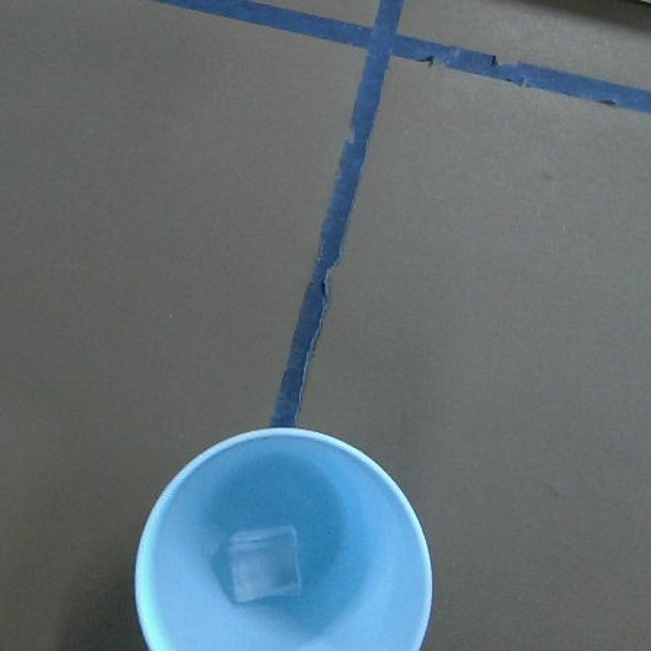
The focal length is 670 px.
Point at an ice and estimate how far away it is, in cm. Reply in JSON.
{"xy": [263, 555], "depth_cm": 24.4}
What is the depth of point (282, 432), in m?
0.185
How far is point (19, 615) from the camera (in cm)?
25.1
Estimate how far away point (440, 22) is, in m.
0.286
